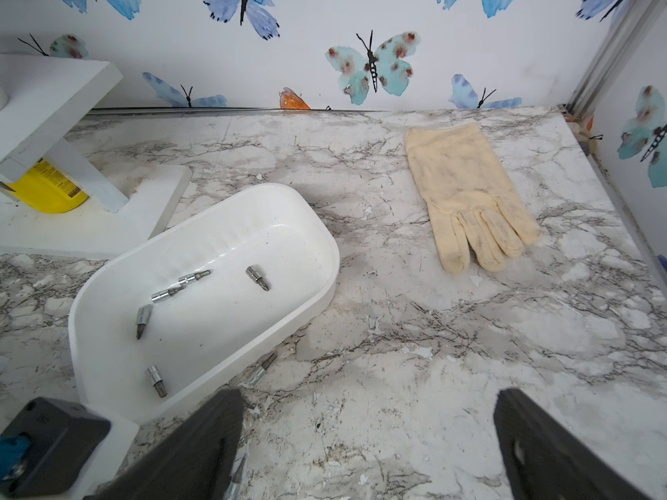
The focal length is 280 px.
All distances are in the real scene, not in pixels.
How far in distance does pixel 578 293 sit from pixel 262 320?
366mm

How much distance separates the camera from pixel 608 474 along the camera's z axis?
5.6cm

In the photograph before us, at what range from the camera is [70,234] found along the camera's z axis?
0.403m

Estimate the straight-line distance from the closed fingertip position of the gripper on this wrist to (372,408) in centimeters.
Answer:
20.3

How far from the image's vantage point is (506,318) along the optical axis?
0.296 meters

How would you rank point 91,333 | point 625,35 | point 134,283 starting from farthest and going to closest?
1. point 625,35
2. point 134,283
3. point 91,333

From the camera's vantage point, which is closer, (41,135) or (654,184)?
(41,135)

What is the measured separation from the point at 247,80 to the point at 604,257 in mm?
605

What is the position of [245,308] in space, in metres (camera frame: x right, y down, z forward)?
(-0.100, 0.063, 0.338)

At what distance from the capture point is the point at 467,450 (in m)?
0.245

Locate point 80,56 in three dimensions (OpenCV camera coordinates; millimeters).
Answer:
(-428, -308, 522)

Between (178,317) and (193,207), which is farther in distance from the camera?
(193,207)

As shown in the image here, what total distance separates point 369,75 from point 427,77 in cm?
9.9

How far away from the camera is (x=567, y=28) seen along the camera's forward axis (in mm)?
389

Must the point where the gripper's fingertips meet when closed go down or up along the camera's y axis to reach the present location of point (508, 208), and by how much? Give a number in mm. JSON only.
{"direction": "up", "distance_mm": 101}

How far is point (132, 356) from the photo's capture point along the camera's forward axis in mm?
325

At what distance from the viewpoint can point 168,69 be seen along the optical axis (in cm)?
52.2

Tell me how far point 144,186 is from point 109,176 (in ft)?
0.214

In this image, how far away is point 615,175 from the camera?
1.352ft

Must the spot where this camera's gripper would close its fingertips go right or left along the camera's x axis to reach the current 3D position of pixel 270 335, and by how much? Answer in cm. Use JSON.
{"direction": "left", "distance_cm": 6.5}

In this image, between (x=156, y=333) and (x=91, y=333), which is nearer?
(x=91, y=333)

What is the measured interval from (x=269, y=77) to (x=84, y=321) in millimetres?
429

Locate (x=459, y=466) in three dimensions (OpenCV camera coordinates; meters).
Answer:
(0.113, 0.180, 0.241)

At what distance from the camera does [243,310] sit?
33.7 cm

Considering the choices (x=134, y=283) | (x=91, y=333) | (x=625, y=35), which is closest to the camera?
(x=91, y=333)

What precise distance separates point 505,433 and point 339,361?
0.226m

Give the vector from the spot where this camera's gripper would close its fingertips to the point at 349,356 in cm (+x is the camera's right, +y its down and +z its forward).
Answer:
(0.8, 5.6, 20.4)
